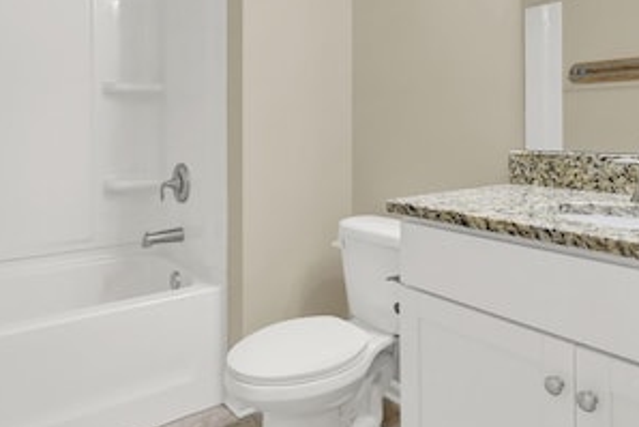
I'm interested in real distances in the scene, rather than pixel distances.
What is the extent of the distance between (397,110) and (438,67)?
0.78 ft

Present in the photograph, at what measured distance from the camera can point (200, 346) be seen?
1.96 m

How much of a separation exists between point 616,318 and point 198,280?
5.25ft

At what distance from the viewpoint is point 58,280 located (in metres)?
2.25

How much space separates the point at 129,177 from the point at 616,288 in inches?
84.3

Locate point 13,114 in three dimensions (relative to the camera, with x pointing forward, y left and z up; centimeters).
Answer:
(209, 133, 44)

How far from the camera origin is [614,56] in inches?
50.6

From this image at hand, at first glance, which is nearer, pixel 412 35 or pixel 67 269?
pixel 412 35

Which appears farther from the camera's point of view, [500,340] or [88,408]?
[88,408]

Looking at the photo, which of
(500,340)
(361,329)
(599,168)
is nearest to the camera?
(500,340)

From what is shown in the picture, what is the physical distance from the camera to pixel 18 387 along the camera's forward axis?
5.28 ft

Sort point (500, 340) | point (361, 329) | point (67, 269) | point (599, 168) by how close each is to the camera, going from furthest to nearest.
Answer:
1. point (67, 269)
2. point (361, 329)
3. point (599, 168)
4. point (500, 340)

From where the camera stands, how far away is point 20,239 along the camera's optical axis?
85.9 inches

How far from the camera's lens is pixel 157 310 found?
6.04 feet

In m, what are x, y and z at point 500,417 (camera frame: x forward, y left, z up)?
(1.03, -0.34, -0.37)

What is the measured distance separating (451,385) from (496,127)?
838 mm

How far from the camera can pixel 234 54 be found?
179cm

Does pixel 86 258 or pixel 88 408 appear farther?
pixel 86 258

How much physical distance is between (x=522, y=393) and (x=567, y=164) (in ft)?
2.33

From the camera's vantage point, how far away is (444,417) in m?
1.14

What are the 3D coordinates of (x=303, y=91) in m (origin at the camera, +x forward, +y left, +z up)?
(1.93, 0.07, 0.50)

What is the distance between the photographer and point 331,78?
6.60ft

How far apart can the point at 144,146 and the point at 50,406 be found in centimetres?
122
